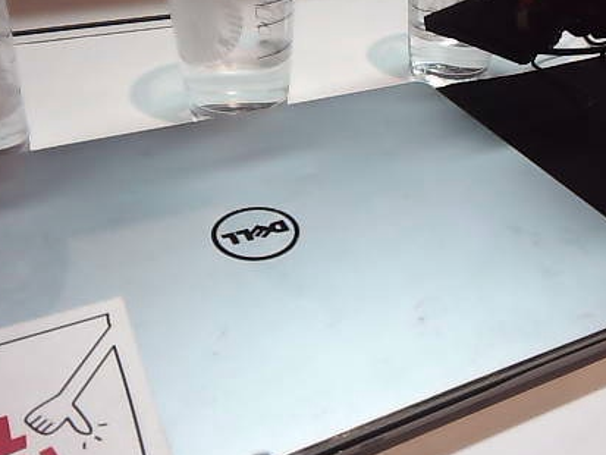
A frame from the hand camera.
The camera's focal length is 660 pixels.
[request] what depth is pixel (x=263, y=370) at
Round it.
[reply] 25 cm
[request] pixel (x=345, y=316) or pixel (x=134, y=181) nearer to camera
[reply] pixel (x=345, y=316)
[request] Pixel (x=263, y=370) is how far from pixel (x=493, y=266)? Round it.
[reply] 12 cm
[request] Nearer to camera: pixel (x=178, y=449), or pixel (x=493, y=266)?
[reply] pixel (x=178, y=449)
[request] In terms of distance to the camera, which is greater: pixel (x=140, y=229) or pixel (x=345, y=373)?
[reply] pixel (x=140, y=229)
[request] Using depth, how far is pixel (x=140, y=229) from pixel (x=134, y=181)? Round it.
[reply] 4 cm
